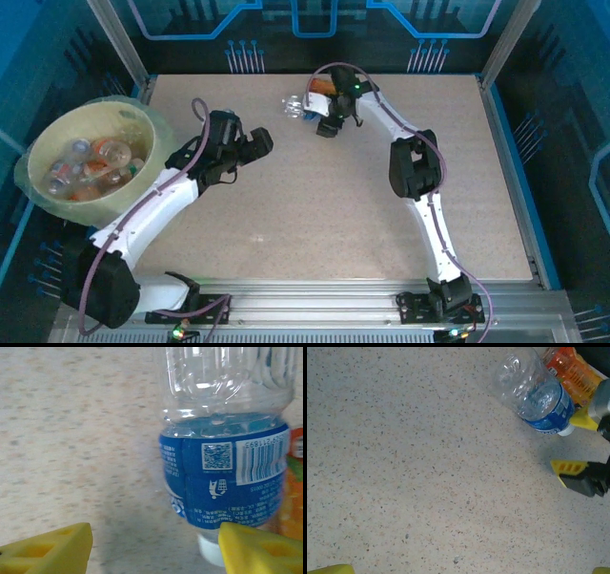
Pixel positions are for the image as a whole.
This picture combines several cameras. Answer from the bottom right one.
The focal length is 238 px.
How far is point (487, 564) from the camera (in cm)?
29.3
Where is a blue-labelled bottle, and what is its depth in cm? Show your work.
Location: (536, 391)
Opposite edges: (504, 359), (561, 432)
Size in pixels = √((561 − 504)² + (432 − 359)²) = 93 px
Real size ≈ 12.6 cm
Depth = focal length × real size ÷ size in pixels = 238 × 12.6 ÷ 93 = 32.2 cm
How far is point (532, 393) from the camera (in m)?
0.30
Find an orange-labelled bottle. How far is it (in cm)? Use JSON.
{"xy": [572, 371], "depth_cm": 35.5}
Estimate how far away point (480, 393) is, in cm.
33.9
